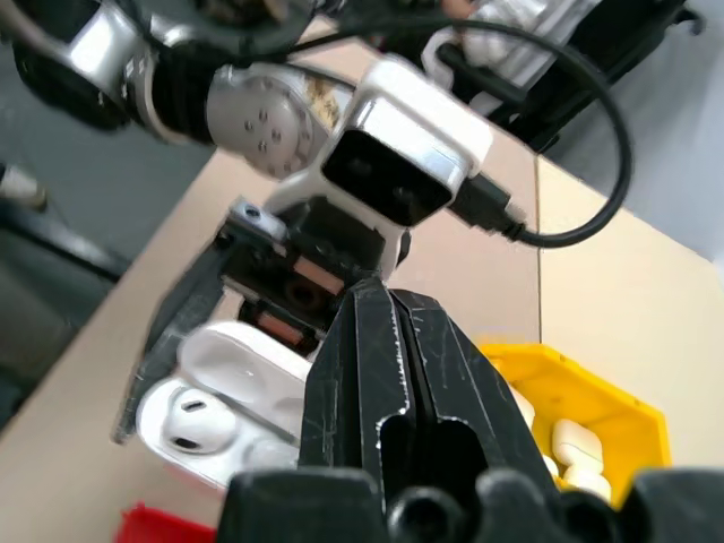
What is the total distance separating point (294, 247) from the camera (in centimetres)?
15.2

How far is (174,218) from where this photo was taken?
13.94 inches

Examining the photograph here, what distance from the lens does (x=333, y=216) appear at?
16.3 centimetres

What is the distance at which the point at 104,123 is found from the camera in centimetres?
27.0

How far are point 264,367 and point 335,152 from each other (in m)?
0.068

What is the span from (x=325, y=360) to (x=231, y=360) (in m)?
0.059

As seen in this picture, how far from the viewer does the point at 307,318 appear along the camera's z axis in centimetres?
16.1

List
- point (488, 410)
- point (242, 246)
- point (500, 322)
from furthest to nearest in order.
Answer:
point (500, 322)
point (242, 246)
point (488, 410)

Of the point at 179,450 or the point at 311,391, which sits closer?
the point at 311,391

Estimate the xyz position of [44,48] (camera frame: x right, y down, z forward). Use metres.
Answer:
(-0.162, -0.117, 0.229)

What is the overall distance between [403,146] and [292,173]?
0.137 m

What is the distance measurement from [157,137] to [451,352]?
0.267 metres

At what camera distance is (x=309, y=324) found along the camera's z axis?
0.161 metres

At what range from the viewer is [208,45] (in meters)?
0.245

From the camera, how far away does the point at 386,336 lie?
69 millimetres

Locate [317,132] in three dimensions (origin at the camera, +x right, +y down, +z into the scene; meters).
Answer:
(-0.020, -0.072, 0.232)

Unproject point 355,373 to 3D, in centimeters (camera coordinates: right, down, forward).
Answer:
(0.0, 1.5, 6.5)

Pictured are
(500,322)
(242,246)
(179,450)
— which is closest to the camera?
(179,450)

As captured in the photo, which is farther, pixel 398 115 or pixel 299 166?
pixel 299 166

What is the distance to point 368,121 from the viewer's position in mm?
125

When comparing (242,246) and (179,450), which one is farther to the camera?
(242,246)

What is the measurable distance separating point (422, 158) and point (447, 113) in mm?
17

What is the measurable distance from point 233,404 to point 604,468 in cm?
37.6
